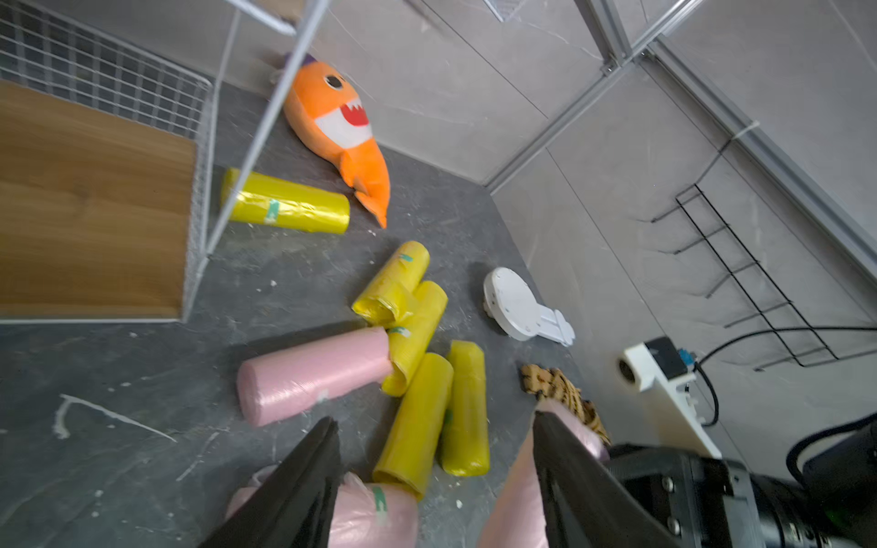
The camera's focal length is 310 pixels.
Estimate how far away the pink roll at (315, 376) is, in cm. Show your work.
True size ~ 4.8 cm
Edges: (305, 344), (323, 400)
Size in the image = sqrt((323 - 305)**2 + (400 - 344)**2) = 59 px
Depth = focal length * true size / size in the image = 310 * 4.8 / 59 = 25.2 cm
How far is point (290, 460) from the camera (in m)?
0.075
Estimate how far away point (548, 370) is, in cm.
56.9
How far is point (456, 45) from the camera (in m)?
0.539
